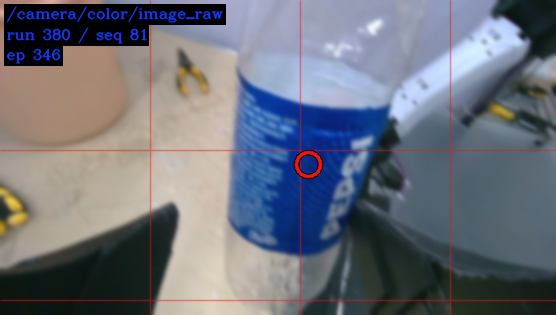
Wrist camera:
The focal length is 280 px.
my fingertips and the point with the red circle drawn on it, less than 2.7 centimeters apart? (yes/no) No.
